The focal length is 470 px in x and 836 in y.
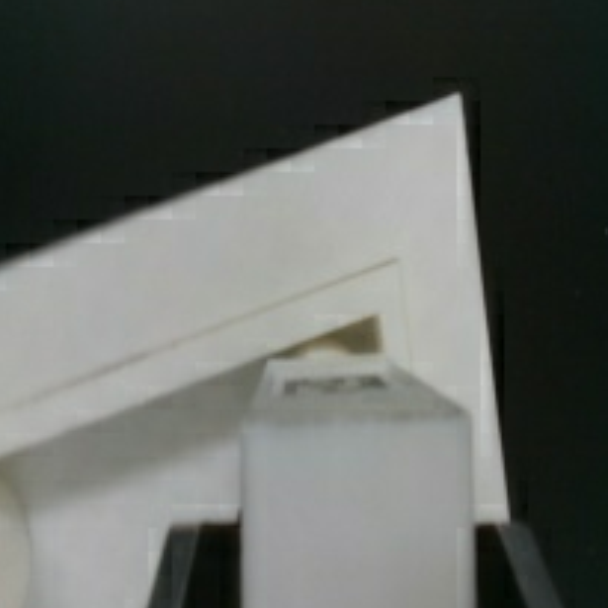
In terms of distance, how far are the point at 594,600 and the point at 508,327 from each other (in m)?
0.059

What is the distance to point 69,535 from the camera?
157 mm

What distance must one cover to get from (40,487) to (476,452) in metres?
0.137

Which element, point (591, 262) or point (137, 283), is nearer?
point (137, 283)

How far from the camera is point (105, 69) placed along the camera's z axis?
6.00 inches

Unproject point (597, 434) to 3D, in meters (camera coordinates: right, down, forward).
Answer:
(0.095, 0.024, 0.148)

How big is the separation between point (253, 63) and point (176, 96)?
25 mm

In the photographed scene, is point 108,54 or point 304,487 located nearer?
point 304,487

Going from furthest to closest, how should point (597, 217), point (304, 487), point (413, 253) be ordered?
1. point (597, 217)
2. point (413, 253)
3. point (304, 487)

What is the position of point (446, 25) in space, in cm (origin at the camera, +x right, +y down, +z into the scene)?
(4.5, -5.0, 14.7)

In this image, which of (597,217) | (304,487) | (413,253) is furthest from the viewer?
(597,217)

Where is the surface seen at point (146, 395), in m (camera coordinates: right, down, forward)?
(-0.042, 0.014, 0.126)

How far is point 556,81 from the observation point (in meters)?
0.146

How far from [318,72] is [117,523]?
10.6 cm

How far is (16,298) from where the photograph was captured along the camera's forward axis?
127mm

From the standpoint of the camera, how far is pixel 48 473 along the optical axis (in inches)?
6.16

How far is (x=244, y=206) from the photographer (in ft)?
0.403

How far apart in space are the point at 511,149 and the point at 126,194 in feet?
0.406

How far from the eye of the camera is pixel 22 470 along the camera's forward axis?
0.157 m

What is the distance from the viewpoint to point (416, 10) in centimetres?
14.8

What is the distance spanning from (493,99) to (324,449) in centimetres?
11.2

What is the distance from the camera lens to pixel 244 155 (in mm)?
152

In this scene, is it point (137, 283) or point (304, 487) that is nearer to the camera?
point (304, 487)
